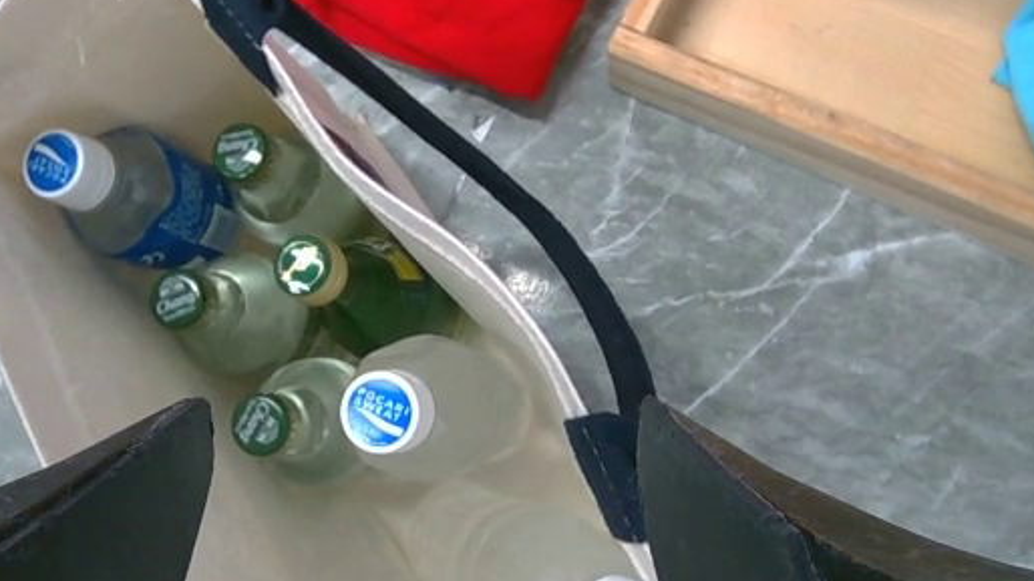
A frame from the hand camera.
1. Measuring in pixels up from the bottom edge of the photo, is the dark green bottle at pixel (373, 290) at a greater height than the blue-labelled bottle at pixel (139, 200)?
no
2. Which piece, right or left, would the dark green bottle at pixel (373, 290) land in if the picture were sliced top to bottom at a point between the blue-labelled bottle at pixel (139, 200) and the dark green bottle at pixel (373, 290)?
right
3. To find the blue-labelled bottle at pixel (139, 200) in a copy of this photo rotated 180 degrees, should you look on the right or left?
right
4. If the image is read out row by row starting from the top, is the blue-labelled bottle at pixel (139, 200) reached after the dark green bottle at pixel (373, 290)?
no
